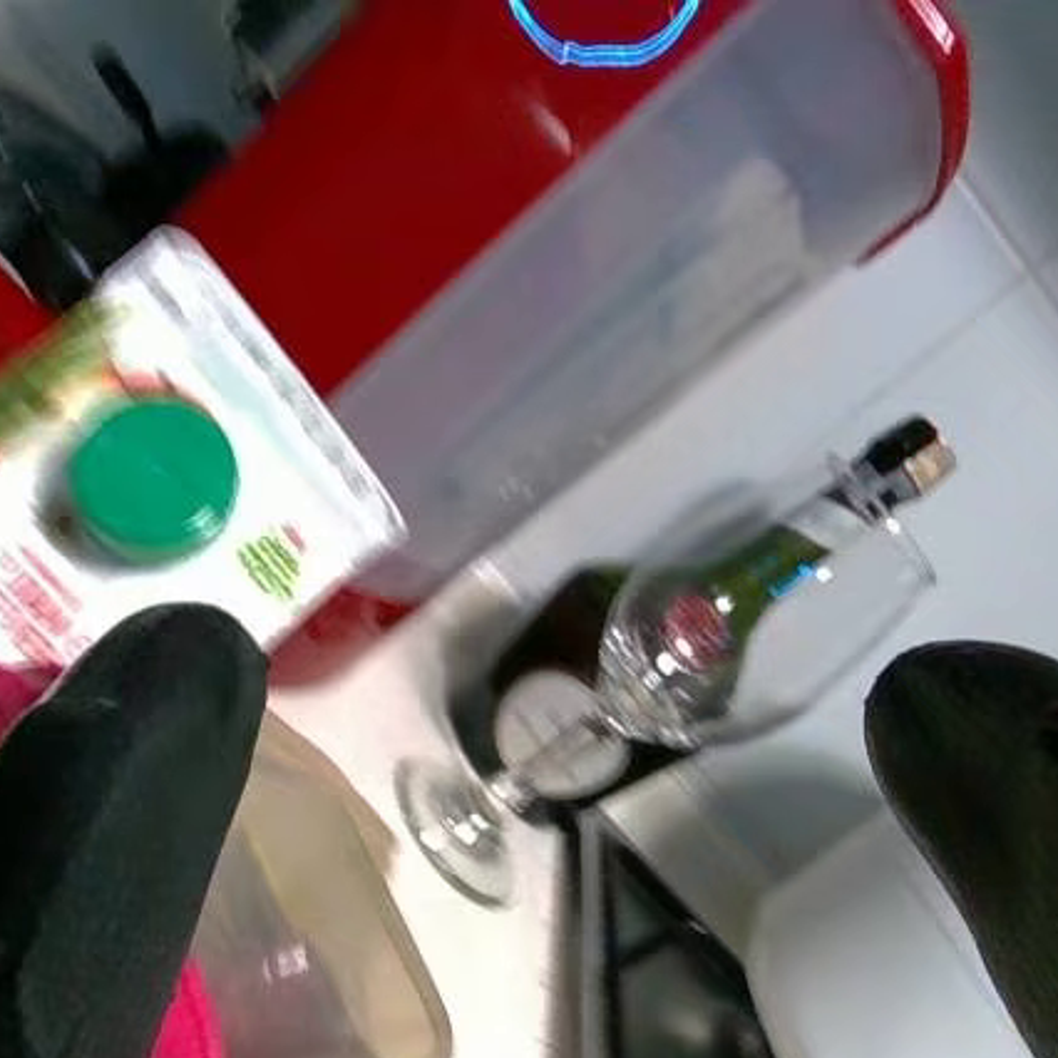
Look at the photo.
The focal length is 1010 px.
Confirm or deny: the green cap near x=155, y=480 is wider than 0.01 m.
Answer:
yes
How far off is the green cap near x=155, y=480 from whoever took this picture?
Answer:
about 0.167 m
depth of the dark bottle near x=537, y=709
Answer:
about 0.422 m
